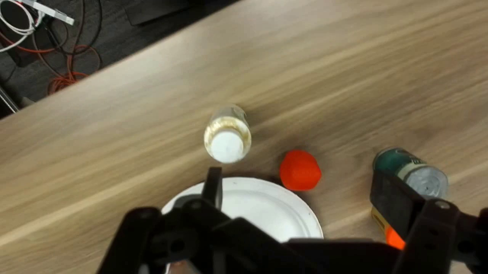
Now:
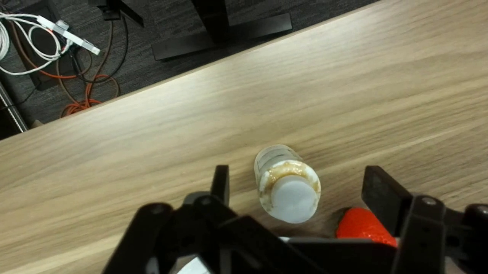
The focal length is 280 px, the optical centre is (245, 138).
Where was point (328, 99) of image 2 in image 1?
[266, 62]
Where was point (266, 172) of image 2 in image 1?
[208, 128]
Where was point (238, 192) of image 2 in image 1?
[199, 146]
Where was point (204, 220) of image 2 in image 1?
on the gripper
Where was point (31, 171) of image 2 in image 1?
[29, 144]
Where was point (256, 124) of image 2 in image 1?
[208, 89]
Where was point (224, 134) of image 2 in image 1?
[183, 100]
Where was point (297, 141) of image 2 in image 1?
[243, 100]
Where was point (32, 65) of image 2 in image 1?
[8, 41]
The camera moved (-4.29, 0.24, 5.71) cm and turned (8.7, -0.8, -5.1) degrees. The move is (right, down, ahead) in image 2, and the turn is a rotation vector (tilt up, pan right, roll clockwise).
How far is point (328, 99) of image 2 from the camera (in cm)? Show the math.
Same point in image 1: (266, 62)
Lens distortion: small
Without the rotation = (266, 62) rotated by (-8.7, 0.8, 5.1) degrees = (274, 108)
Shift in x = 274 - 328 = -54 px
Pixels from centre = 274 - 245 = 29 px
Depth = (focal length * move right - pixels from centre * move ahead) / shift = (280 * (-4.29) - 29 * 5.71) / (-54) = (-1201.2 - 165.59) / (-54) = -1366.79 / (-54) = 25.3 cm
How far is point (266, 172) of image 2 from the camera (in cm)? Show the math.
Same point in image 1: (208, 128)
Lens distortion: small
Without the rotation = (208, 128) rotated by (-8.7, 0.8, 5.1) degrees = (211, 167)
Shift in x = 211 - 266 = -55 px
Pixels from centre = 211 - 245 = -34 px
Depth = (focal length * move right - pixels from centre * move ahead) / shift = (280 * (-4.29) - (-34) * 5.71) / (-55) = (-1201.2 - (-194.14)) / (-55) = -1007.06 / (-55) = 18.3 cm
